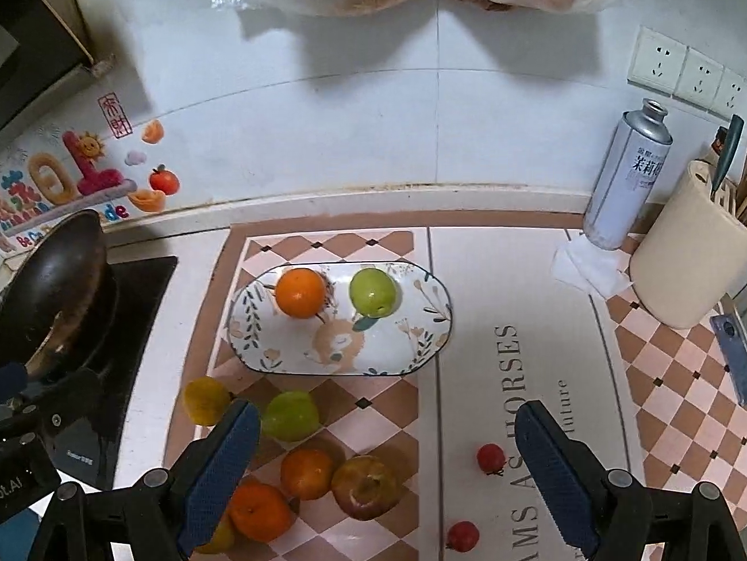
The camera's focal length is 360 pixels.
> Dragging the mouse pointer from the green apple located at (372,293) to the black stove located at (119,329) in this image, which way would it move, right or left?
Left
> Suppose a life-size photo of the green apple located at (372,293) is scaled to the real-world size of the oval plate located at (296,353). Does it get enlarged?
Yes
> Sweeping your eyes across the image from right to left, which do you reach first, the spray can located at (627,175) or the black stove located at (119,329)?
The spray can
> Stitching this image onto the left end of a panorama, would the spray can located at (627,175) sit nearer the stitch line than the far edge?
Yes
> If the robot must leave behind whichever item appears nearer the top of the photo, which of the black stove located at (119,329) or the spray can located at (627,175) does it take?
The black stove
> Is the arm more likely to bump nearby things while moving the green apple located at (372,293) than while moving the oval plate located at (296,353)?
No
